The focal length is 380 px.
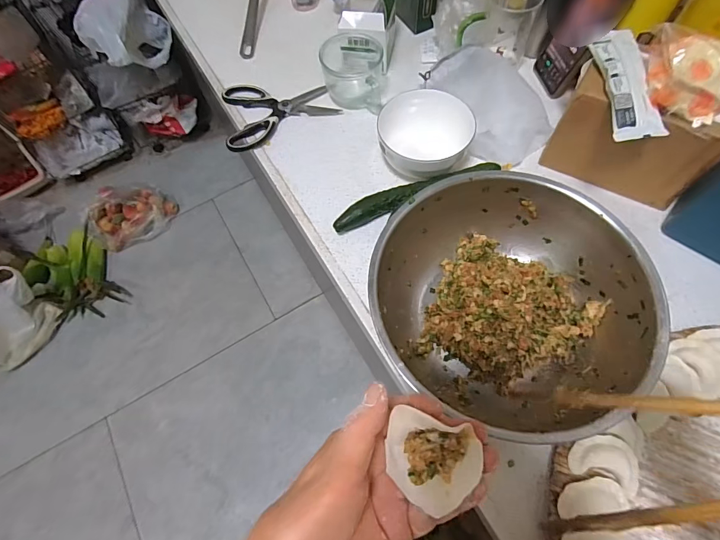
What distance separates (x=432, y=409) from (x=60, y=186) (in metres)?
1.836

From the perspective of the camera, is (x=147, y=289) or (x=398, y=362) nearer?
(x=398, y=362)

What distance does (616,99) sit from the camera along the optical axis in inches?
15.95

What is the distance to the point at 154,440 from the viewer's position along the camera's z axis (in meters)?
1.149

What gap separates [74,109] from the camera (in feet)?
4.668

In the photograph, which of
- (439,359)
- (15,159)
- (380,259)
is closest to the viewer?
(380,259)

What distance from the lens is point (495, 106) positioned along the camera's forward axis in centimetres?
56.2

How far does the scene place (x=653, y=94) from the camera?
39.9 centimetres

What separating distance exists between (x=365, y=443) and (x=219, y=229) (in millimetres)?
1388

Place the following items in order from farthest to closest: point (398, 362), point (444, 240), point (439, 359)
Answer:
point (444, 240) > point (439, 359) > point (398, 362)

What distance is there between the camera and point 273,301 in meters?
1.340

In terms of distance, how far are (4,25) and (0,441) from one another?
127.2 cm

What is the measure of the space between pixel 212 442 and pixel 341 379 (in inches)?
16.90

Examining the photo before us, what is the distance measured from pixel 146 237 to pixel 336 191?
1.175 metres

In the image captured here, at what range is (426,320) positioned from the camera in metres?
0.446

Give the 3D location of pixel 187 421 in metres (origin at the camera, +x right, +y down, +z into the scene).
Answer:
(-0.535, 0.469, 1.173)

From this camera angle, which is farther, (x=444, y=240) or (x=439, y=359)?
(x=444, y=240)

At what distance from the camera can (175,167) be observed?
64.96 inches

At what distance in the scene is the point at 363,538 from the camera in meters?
0.204

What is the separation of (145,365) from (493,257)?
1.229m

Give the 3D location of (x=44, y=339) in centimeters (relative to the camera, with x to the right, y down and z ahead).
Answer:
(-105.8, 23.3, 126.8)

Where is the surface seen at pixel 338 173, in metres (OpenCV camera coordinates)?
(-0.031, -0.144, 0.565)
